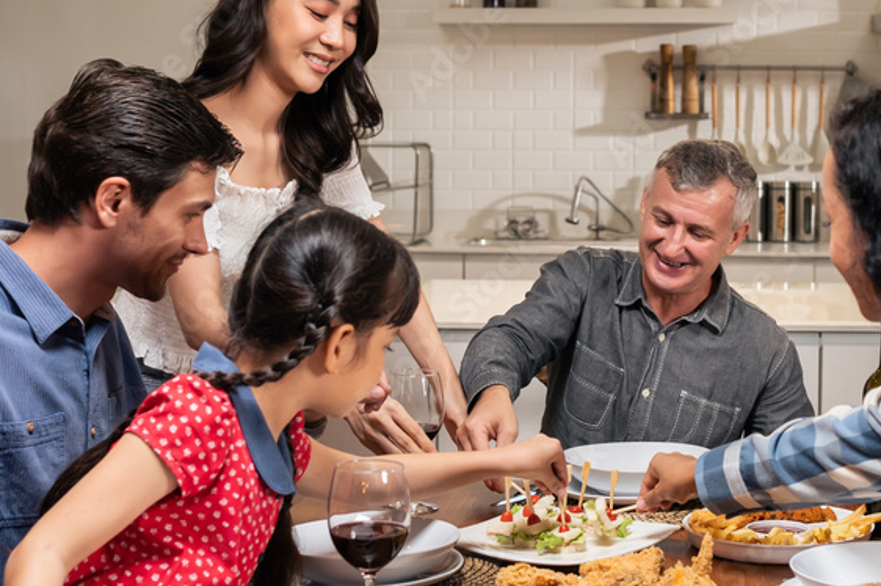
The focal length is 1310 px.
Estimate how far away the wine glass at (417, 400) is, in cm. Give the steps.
Endpoints: (391, 371), (441, 427)
Actual size ≈ 11.0 cm
Apparent size = √((441 − 391)² + (427 − 371)²) = 75 px
Depth = focal length × actual size / apparent size = 1310 × 11.0 / 75 = 192.1 cm
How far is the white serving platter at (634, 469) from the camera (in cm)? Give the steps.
Endpoints: (565, 450), (709, 450)
Actual size ≈ 25.4 cm
Apparent size = 709 − 565 = 144 px
Depth = focal length × actual size / apparent size = 1310 × 25.4 / 144 = 231.1 cm
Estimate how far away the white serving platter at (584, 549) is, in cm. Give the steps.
Endpoints: (458, 531), (675, 532)
Actual size ≈ 30.1 cm
Apparent size = √((675 − 458)² + (532 − 531)²) = 217 px
Depth = focal length × actual size / apparent size = 1310 × 30.1 / 217 = 181.7 cm
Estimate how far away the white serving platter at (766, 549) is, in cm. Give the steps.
Endpoints: (691, 545), (872, 529)
Actual size ≈ 24.8 cm
Apparent size = √((872 − 691)² + (545 − 529)²) = 182 px
Depth = focal length × actual size / apparent size = 1310 × 24.8 / 182 = 178.5 cm
